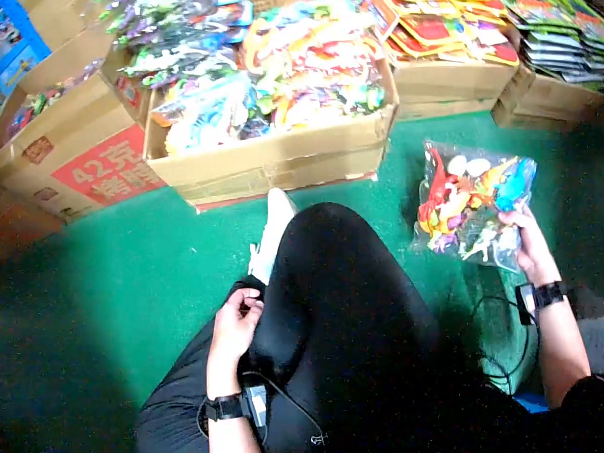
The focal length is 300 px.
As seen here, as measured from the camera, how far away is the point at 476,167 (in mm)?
507

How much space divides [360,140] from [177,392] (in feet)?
1.87

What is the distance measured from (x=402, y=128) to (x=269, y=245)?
49.3 centimetres

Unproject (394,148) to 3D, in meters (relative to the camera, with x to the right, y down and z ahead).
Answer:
(0.243, -0.214, 0.766)

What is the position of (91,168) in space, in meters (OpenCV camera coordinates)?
(-0.531, -0.161, 0.614)

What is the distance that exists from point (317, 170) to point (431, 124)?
0.40m

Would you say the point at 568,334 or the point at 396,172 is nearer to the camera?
the point at 568,334

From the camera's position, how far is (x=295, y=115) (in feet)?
2.17

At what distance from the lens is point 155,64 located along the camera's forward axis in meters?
0.50

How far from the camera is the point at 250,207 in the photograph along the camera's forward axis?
74.4 centimetres

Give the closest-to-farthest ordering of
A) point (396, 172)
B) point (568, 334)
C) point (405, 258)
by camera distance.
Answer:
1. point (568, 334)
2. point (405, 258)
3. point (396, 172)

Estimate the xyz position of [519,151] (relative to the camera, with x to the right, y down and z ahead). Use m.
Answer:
(0.680, -0.263, 0.756)

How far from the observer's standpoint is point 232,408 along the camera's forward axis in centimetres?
37.5

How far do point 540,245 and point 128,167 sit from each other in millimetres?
902

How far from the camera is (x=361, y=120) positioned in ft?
1.75

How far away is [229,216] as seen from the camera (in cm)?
74.8

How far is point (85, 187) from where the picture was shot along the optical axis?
67.3cm

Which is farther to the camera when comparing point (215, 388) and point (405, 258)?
point (405, 258)

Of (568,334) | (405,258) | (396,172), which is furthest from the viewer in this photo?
(396,172)

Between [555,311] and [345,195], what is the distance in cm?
53.6

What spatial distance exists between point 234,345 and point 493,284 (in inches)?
23.98

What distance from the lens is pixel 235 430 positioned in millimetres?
344
